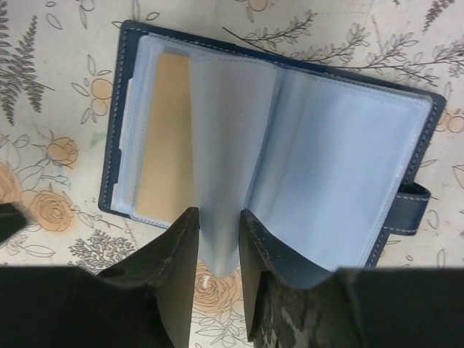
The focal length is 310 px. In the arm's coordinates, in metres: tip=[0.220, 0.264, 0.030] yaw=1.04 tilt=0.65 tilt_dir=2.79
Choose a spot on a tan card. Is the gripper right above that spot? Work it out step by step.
Tan card: at (164, 138)
Where the gripper would land: (218, 216)
Gap right in the picture ≈ -0.030 m
Gap up in the picture ≈ 0.035 m
Picture right, in the arm's axes = (cos(yaw), sin(yaw)) = (cos(1.04), sin(1.04)) = (0.506, 0.862)
Picture up, in the arm's axes = (-sin(yaw), cos(yaw)) = (-0.862, 0.506)
Move = gap right × picture right + gap up × picture up = -0.030 × (0.506, 0.862) + 0.035 × (-0.862, 0.506) = (-0.045, -0.008) m
Goal = tip + move = (0.220, 0.264) + (-0.045, -0.008) = (0.175, 0.256) m
Length of the move = √((-0.045)² + (-0.008)²) = 0.046 m
Lined up (within 0.02 m)? 0.046 ≥ 0.02, so no
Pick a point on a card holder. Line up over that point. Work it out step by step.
Card holder: at (338, 145)
Where the gripper would land: (218, 216)
Gap right in the picture ≈ 0.055 m
Gap up in the picture ≈ 0.033 m
Picture right, in the arm's axes = (cos(yaw), sin(yaw)) = (cos(1.04), sin(1.04)) = (0.506, 0.862)
Picture up, in the arm's axes = (-sin(yaw), cos(yaw)) = (-0.862, 0.506)
Move = gap right × picture right + gap up × picture up = 0.055 × (0.506, 0.862) + 0.033 × (-0.862, 0.506) = (-0.001, 0.064) m
Goal = tip + move = (0.220, 0.264) + (-0.001, 0.064) = (0.219, 0.328) m
Length of the move = √((-0.001)² + 0.064²) = 0.064 m
Already lined up (within 0.02 m)? 0.064 ≥ 0.02, so no
